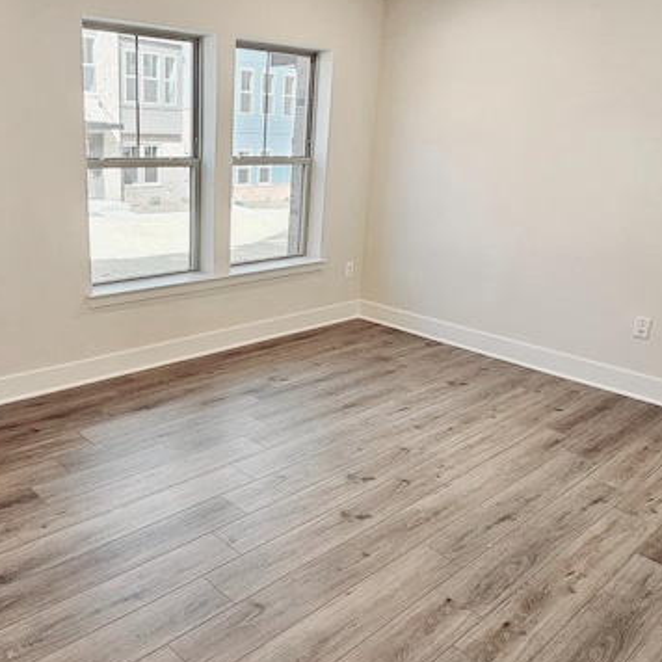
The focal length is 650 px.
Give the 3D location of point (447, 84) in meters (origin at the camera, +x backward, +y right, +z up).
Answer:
(-4.45, 0.74, 1.63)

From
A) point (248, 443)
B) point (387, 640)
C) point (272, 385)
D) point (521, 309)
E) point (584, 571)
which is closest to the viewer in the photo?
point (387, 640)

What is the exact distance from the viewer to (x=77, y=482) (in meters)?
2.52

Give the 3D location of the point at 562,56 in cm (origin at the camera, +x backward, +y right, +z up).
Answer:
(-394, 129, 157)

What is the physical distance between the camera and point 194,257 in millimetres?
4066

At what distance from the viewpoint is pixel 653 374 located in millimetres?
3960

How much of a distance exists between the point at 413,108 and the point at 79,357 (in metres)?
2.86

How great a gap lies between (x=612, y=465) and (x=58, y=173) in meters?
2.99

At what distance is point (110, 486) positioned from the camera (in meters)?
2.52

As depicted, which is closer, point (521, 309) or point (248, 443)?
point (248, 443)

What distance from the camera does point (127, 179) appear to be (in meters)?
3.55

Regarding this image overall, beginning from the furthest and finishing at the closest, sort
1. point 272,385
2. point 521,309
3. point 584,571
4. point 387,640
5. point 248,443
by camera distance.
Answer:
1. point 521,309
2. point 272,385
3. point 248,443
4. point 584,571
5. point 387,640

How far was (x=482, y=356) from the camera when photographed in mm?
4542

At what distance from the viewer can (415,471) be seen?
291 cm

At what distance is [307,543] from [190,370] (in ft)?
5.86

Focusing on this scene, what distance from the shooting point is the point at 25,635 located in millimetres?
1737

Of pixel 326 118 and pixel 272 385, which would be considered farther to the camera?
pixel 326 118

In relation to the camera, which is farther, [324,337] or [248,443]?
[324,337]

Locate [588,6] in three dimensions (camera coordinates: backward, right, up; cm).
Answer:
(-380, 137, 177)

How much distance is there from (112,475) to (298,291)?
2.36 meters

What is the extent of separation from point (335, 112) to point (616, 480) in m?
2.88

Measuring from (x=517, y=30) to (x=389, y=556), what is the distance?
325 cm

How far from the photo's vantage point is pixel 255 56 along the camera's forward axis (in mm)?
4060
